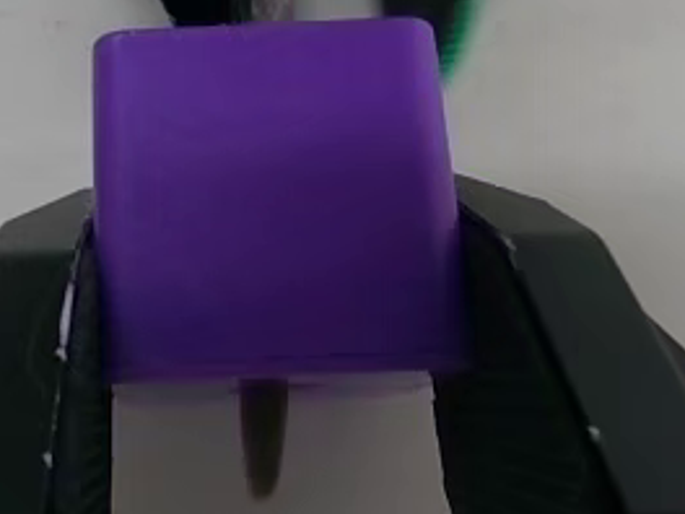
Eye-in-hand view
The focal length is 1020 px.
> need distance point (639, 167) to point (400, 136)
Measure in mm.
40mm
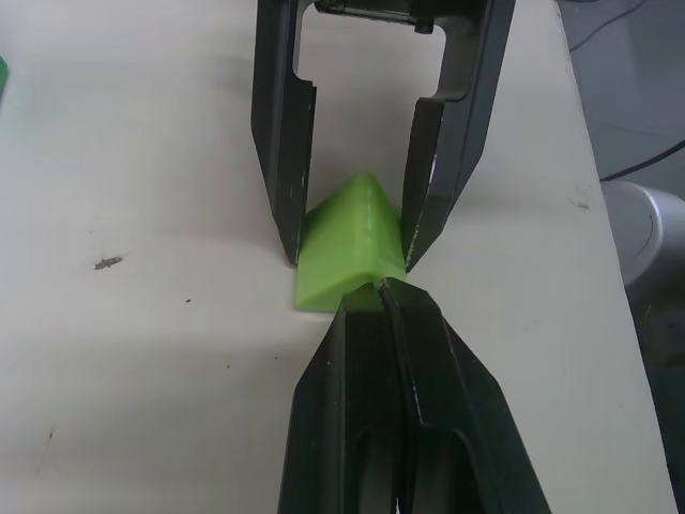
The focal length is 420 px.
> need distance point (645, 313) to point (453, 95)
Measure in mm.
268mm
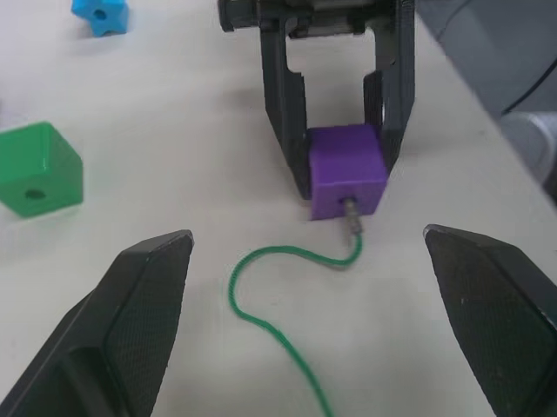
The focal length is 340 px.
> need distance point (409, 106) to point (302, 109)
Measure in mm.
43mm
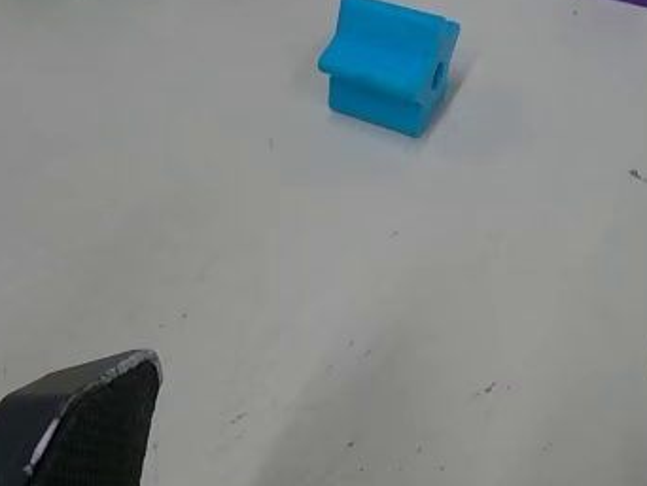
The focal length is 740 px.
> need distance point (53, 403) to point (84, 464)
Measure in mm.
7mm
